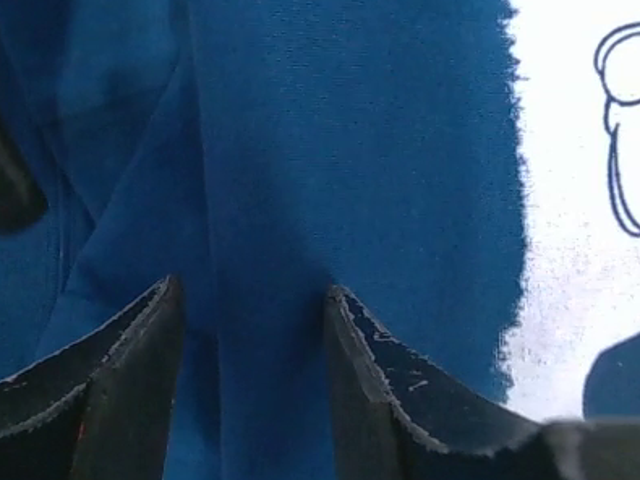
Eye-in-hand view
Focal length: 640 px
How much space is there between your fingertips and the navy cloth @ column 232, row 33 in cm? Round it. 6 cm away.
